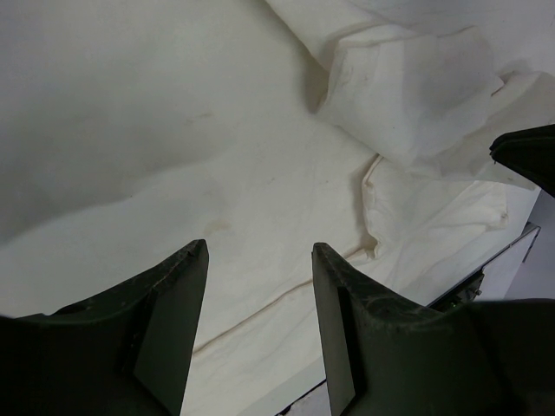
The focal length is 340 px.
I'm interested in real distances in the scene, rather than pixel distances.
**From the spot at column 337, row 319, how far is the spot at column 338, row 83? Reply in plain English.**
roughly 14.0 cm

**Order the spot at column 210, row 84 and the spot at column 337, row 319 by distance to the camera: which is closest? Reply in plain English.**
It looks like the spot at column 337, row 319 is nearer.

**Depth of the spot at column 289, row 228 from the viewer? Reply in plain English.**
It's about 25.4 cm away.

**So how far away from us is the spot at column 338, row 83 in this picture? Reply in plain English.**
Looks like 18.6 cm.

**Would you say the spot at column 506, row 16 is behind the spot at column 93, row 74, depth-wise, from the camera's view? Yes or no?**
yes

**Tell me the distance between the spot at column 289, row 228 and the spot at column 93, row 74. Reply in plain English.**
roughly 15.9 cm

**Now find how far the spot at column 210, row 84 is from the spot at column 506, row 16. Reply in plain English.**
28.4 cm or so.

